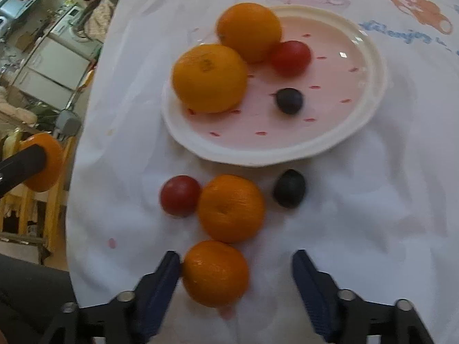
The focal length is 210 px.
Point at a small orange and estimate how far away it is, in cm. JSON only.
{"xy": [216, 272], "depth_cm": 11.6}
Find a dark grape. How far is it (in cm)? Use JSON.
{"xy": [288, 188], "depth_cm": 12.4}
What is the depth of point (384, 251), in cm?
10.5
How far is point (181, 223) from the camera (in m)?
0.16
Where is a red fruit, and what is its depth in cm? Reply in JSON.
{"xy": [180, 195], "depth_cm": 14.9}
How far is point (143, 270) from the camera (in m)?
0.16
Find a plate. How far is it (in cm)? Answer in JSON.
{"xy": [336, 106], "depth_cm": 13.7}
